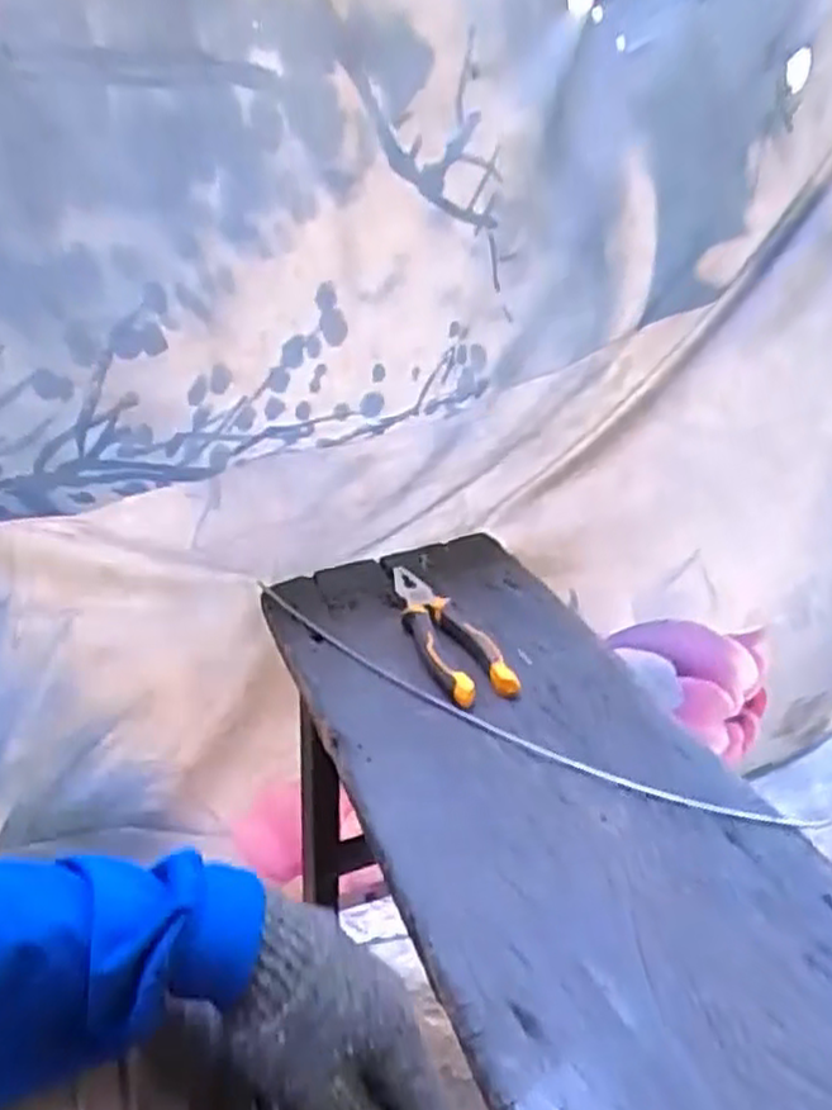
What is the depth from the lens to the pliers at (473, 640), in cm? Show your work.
Edges: (400, 566), (505, 699)
Physical span across the line of sight ≈ 14.7 cm
Apparent span = √((505 - 400)² + (699 - 566)²) = 169 px
Focal length ≈ 900 px
Depth = focal length × physical span / apparent span = 900 × 14.7 / 169 = 78.3 cm
